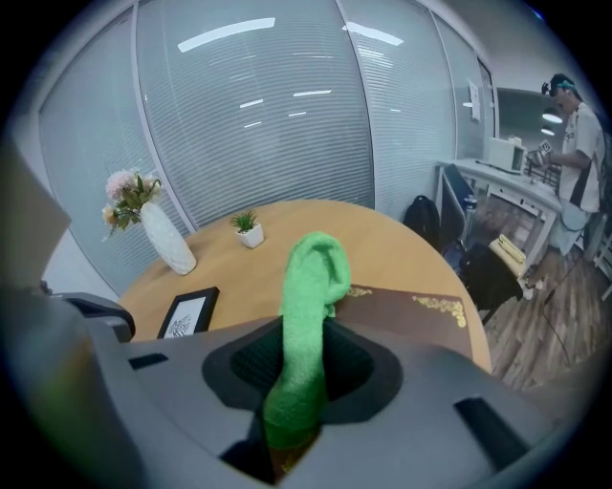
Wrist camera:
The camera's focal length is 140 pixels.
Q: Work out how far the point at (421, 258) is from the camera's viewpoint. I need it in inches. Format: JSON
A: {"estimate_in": 8.0}
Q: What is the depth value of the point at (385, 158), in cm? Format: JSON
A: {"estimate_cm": 75.8}
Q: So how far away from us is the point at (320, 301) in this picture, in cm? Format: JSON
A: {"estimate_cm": 9.7}
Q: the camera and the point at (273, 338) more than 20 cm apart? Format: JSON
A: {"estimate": false}
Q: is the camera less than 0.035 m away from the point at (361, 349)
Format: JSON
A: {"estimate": false}
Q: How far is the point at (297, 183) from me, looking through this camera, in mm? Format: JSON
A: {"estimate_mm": 709}
